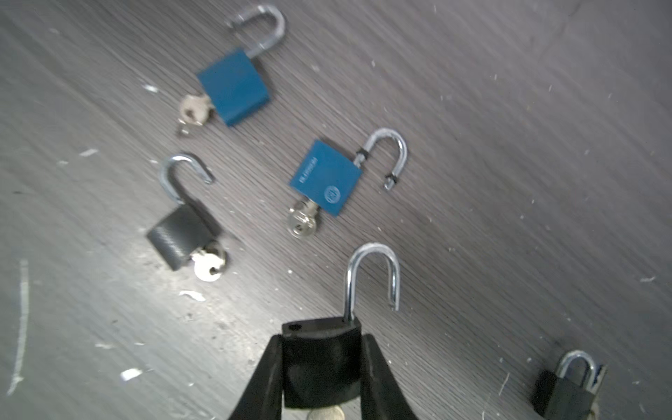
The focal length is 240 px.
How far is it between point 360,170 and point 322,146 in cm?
2.9

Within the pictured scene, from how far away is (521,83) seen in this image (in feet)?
0.592

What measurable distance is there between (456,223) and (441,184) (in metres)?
0.029

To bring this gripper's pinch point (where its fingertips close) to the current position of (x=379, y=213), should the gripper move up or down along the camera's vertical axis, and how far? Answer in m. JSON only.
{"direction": "up", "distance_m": 0.050}

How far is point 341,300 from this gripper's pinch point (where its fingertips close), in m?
0.072

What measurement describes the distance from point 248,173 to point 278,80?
0.066 m

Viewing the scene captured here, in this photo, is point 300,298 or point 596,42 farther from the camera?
point 596,42

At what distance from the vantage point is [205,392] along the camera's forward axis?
0.514ft

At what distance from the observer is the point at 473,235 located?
0.173 m

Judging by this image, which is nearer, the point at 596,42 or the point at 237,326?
the point at 237,326

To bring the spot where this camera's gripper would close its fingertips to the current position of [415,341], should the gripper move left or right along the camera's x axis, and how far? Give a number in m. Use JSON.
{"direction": "right", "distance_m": 0.068}

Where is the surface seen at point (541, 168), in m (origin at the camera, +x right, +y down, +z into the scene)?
(0.168, -0.031, 0.179)

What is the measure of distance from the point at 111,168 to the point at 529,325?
0.313 meters

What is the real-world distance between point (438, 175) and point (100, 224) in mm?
235

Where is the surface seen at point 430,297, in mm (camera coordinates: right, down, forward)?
(79, 57, 169)

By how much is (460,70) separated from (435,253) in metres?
0.130

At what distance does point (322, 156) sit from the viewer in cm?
15.4

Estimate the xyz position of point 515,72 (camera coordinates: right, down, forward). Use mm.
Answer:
(149, -100, 181)

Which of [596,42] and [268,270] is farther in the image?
[596,42]

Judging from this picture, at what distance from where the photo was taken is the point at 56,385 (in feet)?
0.497

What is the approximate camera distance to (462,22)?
0.179 metres

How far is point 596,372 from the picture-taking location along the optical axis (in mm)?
176

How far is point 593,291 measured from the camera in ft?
0.583

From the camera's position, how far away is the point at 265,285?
16.2cm

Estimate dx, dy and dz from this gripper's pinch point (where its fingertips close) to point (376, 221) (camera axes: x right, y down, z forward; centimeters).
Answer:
(4.1, -4.4, 7.4)
